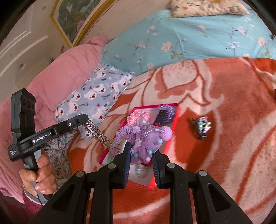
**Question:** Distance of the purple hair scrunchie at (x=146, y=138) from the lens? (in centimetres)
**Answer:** 11.0 cm.

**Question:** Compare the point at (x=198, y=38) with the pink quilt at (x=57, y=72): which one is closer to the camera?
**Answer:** The point at (x=198, y=38).

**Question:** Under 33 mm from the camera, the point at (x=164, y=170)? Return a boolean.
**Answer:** False

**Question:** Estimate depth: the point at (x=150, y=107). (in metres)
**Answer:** 0.435 m.

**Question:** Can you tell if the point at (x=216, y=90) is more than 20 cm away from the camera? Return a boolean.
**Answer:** True

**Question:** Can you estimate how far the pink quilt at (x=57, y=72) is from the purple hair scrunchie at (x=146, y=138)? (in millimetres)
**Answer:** 716 mm.

